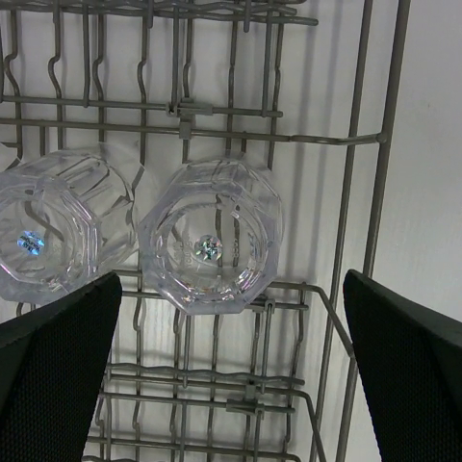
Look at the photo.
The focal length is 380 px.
Aligning the TCP with the dish rack at (256, 398) requires a shift to the right.
The depth of the dish rack at (256, 398) is 11 in.
